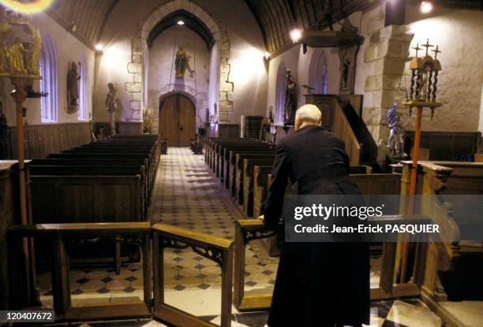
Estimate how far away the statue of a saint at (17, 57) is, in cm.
278.7
